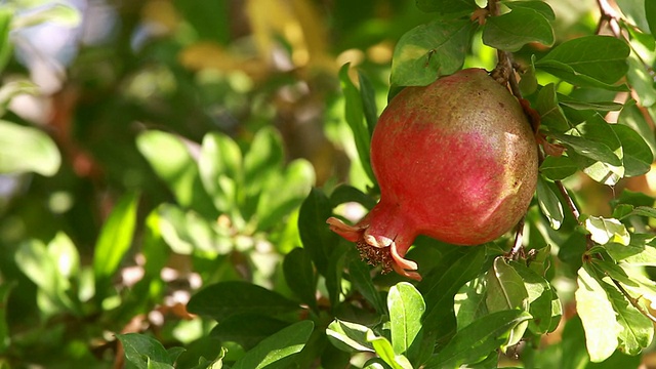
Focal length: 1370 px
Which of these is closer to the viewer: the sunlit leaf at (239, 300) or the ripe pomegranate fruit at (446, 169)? The ripe pomegranate fruit.
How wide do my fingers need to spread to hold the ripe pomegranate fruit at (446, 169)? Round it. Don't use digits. Seven centimetres.
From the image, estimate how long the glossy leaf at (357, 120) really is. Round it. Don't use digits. Six centimetres.
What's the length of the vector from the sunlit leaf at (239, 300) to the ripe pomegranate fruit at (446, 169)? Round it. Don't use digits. Fifteen centimetres.
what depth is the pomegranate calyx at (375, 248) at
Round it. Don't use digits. Sixty-one centimetres.
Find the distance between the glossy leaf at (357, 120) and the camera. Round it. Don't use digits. Seventy centimetres.
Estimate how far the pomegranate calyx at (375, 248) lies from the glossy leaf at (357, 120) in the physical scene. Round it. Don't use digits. Eleven centimetres.
